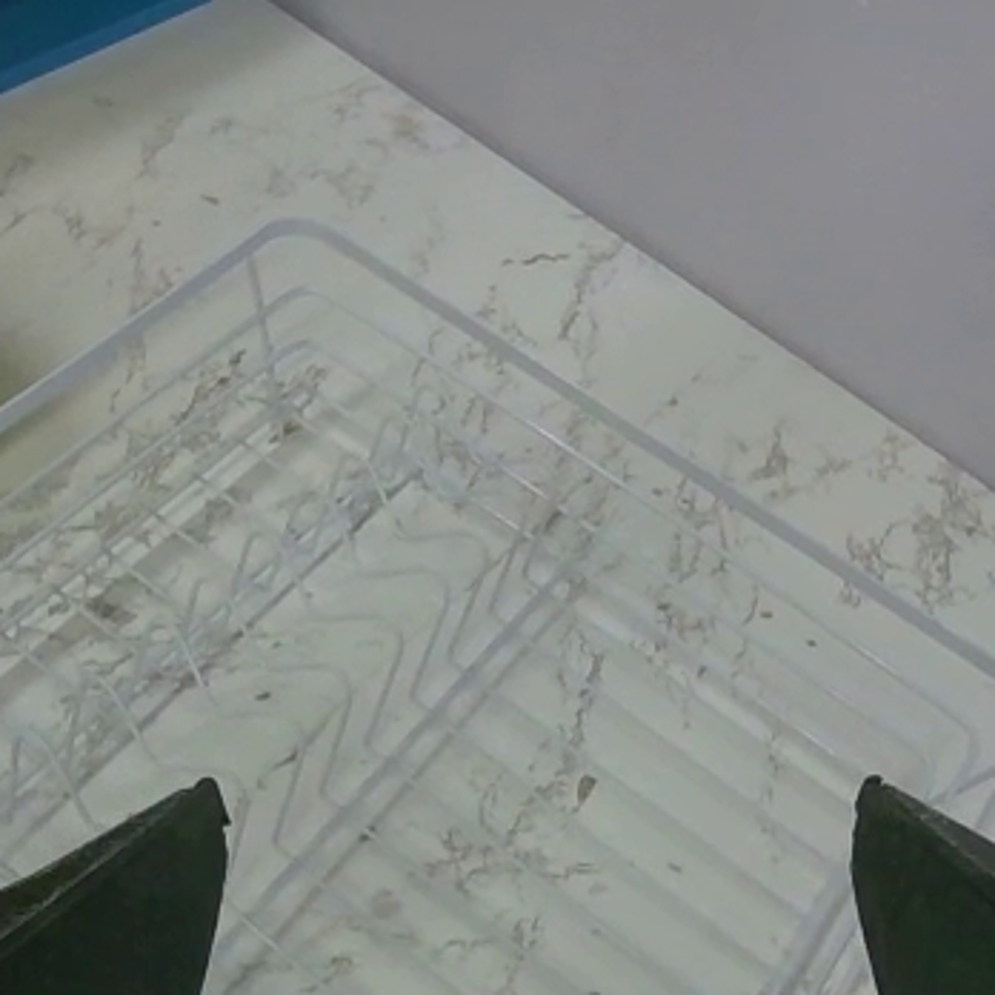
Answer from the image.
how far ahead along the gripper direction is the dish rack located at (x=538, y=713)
About 9.8in along the axis.
